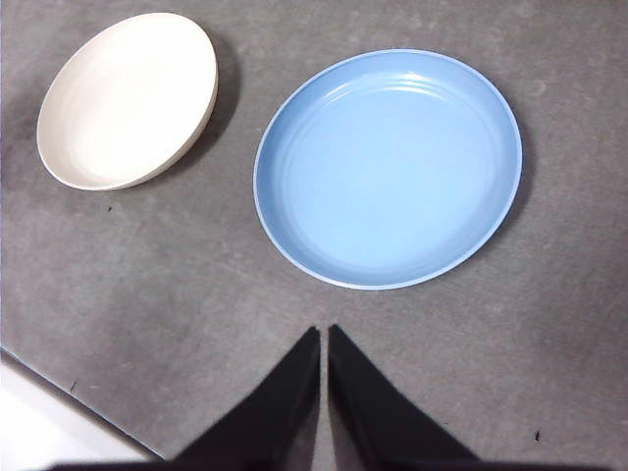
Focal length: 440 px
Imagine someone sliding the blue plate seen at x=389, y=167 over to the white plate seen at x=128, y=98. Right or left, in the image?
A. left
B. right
A
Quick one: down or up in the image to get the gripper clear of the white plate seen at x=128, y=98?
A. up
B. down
B
